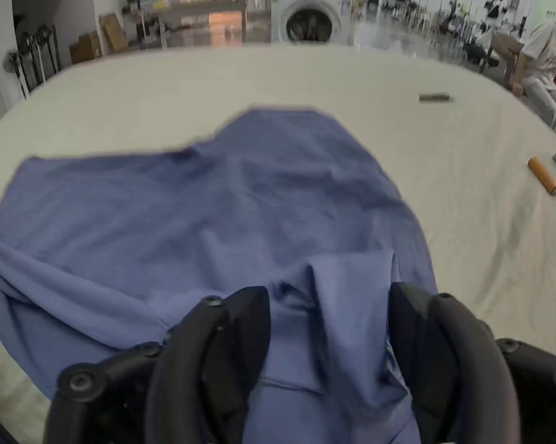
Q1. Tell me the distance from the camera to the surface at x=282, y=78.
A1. Roughly 45.9 centimeters.

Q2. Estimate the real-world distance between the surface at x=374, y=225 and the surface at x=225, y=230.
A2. Close to 13.0 centimeters.

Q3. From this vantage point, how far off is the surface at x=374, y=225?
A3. That's 20.4 centimeters.

